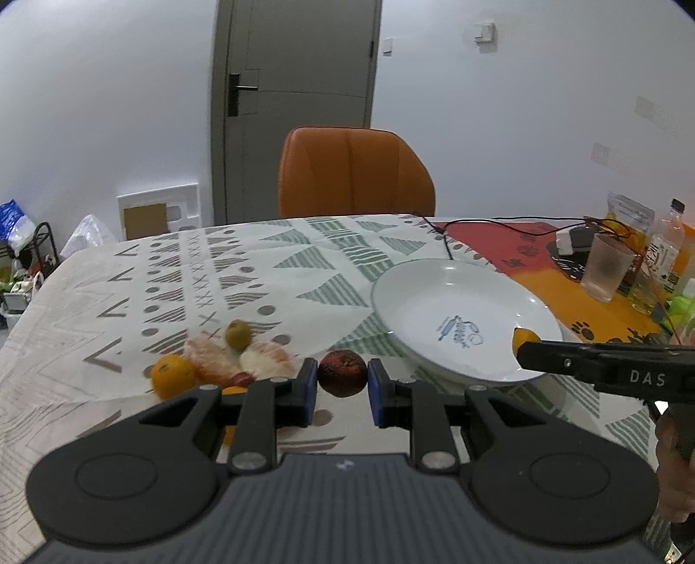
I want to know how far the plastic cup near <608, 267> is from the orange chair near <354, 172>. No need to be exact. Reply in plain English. The orange chair near <354, 172> lies at a distance from the plastic cup near <608, 267> of about 69 cm.
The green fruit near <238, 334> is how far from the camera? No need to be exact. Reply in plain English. The camera's distance to the green fruit near <238, 334> comes out to 28 cm.
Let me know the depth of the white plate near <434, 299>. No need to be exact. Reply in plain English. The camera is separated from the white plate near <434, 299> by 37 cm.
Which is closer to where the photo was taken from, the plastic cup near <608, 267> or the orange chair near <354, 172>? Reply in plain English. Looking at the plastic cup near <608, 267> and the orange chair near <354, 172>, what sits nearer the lens is the plastic cup.
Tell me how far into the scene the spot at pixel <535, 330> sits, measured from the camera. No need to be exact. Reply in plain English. Along the camera's viewing axis, the spot at pixel <535, 330> is 31 cm out.
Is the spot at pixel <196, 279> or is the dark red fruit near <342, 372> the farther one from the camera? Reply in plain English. Of the two, the spot at pixel <196, 279> and the dark red fruit near <342, 372>, the farther is the spot at pixel <196, 279>.
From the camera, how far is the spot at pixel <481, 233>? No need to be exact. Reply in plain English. The camera's distance to the spot at pixel <481, 233> comes out to 64 cm.
